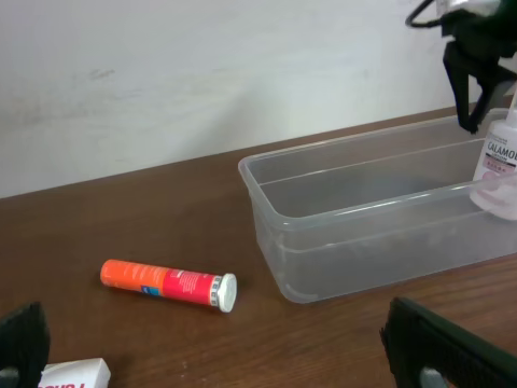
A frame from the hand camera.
What's the remaining forward stroke to the white bottle at (512, 162) (inches)?
around 9.8 in
how far is the white bottle at (512, 162) off the gripper centerline, left or right (inches)?
11.3 in to the right
